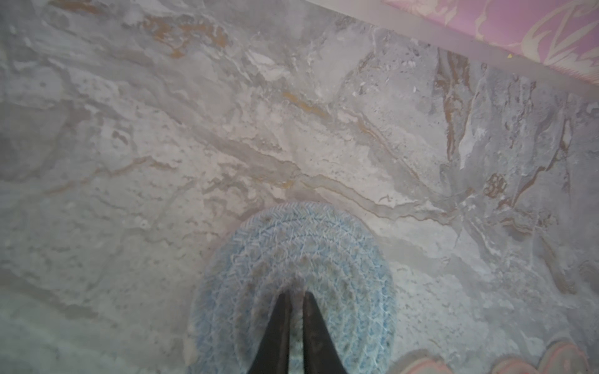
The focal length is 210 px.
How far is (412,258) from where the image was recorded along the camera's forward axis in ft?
0.420

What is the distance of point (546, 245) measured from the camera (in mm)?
164

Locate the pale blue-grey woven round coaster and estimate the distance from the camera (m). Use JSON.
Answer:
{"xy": [292, 246], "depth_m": 0.106}

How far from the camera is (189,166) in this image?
9.7 centimetres

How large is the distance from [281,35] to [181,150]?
0.079 metres

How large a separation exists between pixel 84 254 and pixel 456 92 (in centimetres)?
22.8

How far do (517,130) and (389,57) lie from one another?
12.5cm

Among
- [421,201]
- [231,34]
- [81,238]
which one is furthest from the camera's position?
[421,201]

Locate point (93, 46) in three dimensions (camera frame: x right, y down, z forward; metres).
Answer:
(-0.088, -0.055, 0.091)

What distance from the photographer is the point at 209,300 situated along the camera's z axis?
9.5 cm

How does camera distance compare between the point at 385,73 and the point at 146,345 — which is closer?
the point at 146,345

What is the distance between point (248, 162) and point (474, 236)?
0.156 m

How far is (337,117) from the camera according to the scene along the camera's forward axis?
121 millimetres

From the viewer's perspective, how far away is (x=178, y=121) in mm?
98

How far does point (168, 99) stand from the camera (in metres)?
0.097

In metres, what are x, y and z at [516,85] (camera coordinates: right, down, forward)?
(0.180, -0.075, 0.172)

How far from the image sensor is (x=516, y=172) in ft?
0.531

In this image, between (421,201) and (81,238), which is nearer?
(81,238)
